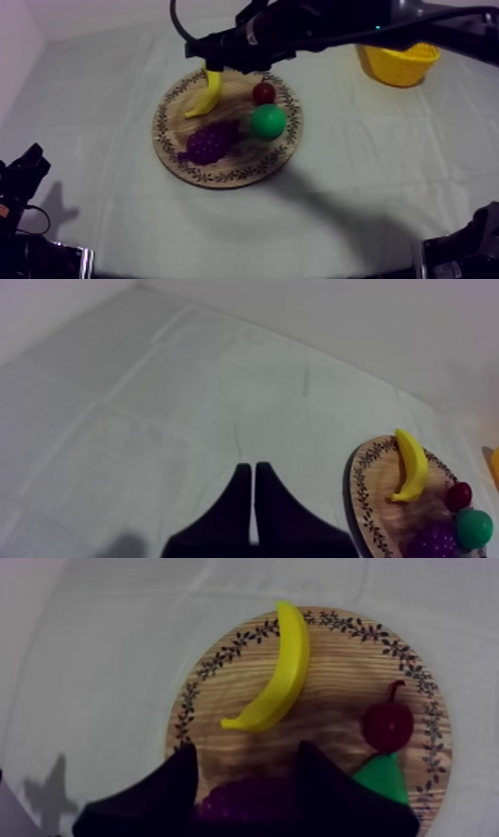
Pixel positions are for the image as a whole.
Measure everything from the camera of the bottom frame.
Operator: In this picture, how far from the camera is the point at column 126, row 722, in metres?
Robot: around 0.373 metres
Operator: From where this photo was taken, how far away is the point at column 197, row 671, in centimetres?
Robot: around 33.9 centimetres
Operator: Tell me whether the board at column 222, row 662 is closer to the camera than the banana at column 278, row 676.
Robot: no
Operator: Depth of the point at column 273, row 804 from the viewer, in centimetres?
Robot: around 23.9 centimetres
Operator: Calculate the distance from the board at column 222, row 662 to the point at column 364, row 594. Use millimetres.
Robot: around 186 millimetres
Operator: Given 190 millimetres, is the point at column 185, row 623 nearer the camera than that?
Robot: no
